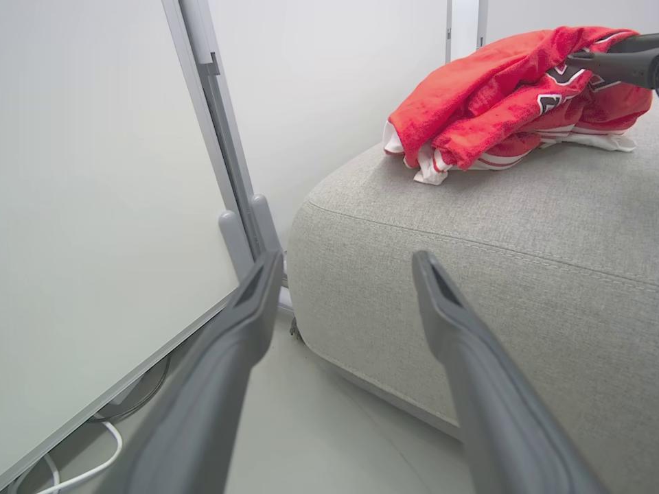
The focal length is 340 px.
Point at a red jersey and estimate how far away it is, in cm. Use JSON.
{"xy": [488, 103], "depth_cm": 31.3}
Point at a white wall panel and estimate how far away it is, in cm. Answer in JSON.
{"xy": [57, 171], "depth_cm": 40.9}
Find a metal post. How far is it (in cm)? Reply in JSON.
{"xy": [220, 151], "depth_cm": 60.8}
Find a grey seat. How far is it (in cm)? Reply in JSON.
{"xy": [605, 240], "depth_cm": 25.6}
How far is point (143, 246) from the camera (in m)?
0.523
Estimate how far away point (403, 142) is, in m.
0.336
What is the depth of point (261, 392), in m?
0.580
